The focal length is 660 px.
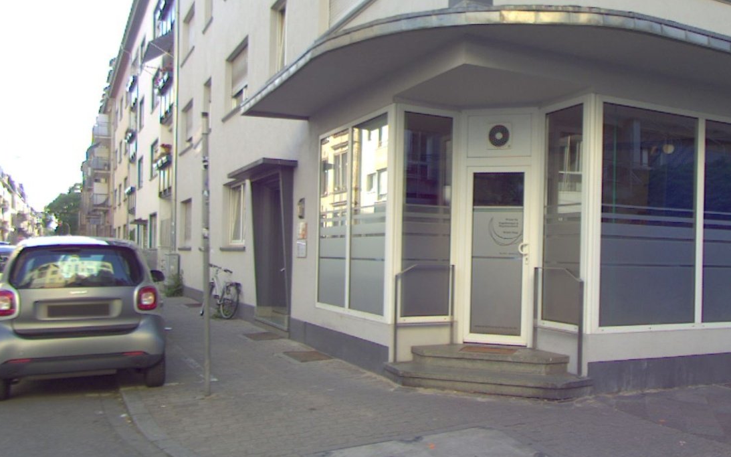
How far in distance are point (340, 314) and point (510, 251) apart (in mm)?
2408

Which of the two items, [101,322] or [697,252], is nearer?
[101,322]

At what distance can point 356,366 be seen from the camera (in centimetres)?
786

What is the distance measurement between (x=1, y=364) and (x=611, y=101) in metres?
6.47

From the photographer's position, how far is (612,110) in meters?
8.29

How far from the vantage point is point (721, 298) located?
752 cm

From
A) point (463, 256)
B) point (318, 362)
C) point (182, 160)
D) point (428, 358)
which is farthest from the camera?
point (182, 160)

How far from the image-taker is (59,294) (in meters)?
6.63

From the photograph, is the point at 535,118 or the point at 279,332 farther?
the point at 279,332

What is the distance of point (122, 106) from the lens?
41293 mm

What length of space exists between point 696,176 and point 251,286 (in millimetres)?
8316

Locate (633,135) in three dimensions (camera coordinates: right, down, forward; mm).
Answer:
(4134, -1374, 9887)

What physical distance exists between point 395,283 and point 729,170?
13.9ft

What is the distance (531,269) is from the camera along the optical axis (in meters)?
7.36

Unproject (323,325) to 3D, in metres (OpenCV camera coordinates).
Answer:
(-0.57, 1.29, 9.13)

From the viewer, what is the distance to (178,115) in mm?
21704

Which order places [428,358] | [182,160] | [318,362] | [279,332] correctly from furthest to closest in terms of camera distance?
1. [182,160]
2. [279,332]
3. [318,362]
4. [428,358]

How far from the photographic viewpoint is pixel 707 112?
24.0 feet

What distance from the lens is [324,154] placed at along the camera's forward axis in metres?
9.69

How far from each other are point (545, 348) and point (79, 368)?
480 centimetres

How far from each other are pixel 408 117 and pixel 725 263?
4435 mm

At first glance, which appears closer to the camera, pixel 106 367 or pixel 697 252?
pixel 106 367

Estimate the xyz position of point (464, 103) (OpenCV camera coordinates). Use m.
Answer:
(1.18, -1.42, 7.79)
